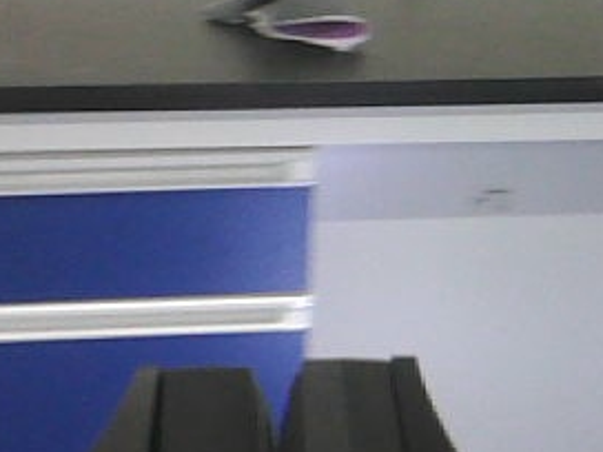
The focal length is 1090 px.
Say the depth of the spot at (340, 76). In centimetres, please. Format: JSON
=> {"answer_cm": 95.3}
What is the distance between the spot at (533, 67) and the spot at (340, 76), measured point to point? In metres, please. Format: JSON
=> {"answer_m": 0.178}
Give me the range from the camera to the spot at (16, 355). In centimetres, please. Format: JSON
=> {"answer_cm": 100.2}
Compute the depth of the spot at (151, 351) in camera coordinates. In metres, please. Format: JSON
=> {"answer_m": 1.019}
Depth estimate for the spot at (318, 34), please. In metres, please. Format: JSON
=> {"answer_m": 1.036}
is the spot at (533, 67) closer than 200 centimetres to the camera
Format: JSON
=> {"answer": true}
